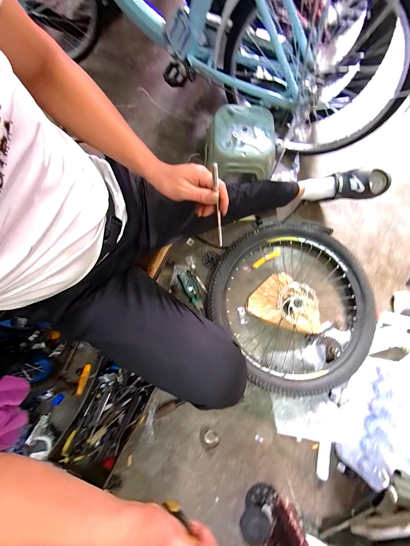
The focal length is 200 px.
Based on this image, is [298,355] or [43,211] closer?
[43,211]

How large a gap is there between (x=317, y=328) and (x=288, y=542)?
666 mm

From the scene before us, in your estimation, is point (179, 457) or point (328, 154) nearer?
point (179, 457)

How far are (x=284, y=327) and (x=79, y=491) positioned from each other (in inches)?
29.53

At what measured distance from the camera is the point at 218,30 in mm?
646

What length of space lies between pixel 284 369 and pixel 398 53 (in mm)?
1056

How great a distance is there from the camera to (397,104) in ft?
2.031

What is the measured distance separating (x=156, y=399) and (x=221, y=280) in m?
0.511

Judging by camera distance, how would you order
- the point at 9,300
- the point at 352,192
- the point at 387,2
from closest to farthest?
the point at 9,300 → the point at 387,2 → the point at 352,192

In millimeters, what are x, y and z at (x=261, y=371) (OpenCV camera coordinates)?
(212, 367, 744)

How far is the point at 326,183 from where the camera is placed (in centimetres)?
78.4

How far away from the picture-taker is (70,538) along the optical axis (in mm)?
224

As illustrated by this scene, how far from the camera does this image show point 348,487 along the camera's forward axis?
2.406 ft

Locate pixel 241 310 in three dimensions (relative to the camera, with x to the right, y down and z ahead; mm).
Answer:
(152, 155, 830)

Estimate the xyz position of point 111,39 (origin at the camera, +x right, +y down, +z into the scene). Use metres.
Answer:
(-0.448, -1.121, 1.010)

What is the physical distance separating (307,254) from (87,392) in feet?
3.318

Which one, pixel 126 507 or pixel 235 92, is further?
pixel 235 92

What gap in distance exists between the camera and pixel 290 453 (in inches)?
28.56

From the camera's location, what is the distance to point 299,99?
0.661 m

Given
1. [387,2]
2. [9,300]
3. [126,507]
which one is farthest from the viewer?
[387,2]

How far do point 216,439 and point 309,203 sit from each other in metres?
1.064

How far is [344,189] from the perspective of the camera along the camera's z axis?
80.4cm

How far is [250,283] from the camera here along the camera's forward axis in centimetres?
84.8
